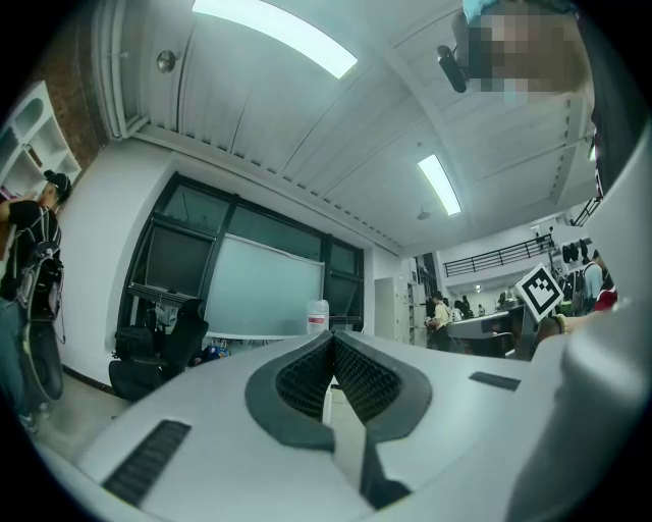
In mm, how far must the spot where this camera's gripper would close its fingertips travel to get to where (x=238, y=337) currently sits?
2002

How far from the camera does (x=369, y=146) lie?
1.456 m

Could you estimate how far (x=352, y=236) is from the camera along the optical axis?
2.852m

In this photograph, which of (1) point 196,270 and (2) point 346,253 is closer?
(1) point 196,270

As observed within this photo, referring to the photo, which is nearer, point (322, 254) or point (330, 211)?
point (330, 211)

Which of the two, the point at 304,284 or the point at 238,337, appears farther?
the point at 304,284

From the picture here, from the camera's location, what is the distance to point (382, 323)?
2.456 meters

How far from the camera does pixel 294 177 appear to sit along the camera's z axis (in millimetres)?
1963

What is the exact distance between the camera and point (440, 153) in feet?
4.385

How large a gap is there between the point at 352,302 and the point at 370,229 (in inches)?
58.70

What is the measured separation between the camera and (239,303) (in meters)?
1.683

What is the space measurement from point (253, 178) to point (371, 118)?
151.0cm

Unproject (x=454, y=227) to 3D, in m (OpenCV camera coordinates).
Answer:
(2.628, -0.652, 2.653)

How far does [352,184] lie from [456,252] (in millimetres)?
8106

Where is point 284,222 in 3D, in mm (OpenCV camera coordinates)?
(-692, -579, 2362)

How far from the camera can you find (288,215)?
2329mm

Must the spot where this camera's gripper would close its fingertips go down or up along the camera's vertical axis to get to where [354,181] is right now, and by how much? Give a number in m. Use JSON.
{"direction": "up", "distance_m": 1.113}

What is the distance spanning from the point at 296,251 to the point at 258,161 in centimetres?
142.1

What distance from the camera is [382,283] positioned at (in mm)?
2684

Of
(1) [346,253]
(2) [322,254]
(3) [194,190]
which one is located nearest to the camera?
(3) [194,190]

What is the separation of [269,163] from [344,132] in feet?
3.322

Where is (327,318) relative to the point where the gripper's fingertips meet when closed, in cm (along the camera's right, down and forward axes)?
(-1.8, 64.8, 164.0)

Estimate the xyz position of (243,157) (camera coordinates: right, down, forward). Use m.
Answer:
(-1.074, -1.297, 1.614)

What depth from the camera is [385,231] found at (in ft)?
10.216

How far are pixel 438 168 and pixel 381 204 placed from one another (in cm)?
117.0

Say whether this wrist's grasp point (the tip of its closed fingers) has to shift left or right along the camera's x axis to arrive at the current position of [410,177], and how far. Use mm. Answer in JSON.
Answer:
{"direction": "right", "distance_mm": 1076}

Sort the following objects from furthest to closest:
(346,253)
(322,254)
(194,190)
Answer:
(346,253) → (322,254) → (194,190)
